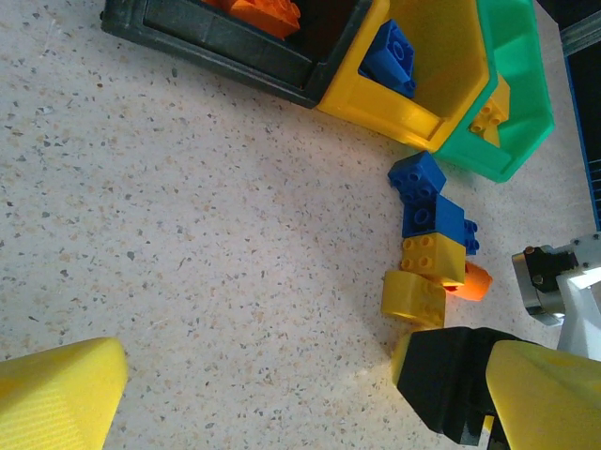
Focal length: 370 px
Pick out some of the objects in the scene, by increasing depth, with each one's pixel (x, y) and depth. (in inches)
- black plastic bin: [300, 68]; 8.2 in
- blue toy block: [390, 57]; 9.6 in
- yellow toy block: [408, 295]; 10.3 in
- yellow toy block: [436, 257]; 10.5 in
- blue toy block: [440, 215]; 11.0 in
- yellow plastic bin: [451, 71]; 11.0 in
- blue toy block: [417, 177]; 11.1 in
- orange toy block: [478, 281]; 11.8 in
- yellow toy block: [496, 111]; 11.8 in
- blue toy block: [471, 245]; 12.4 in
- green plastic bin: [510, 36]; 14.5 in

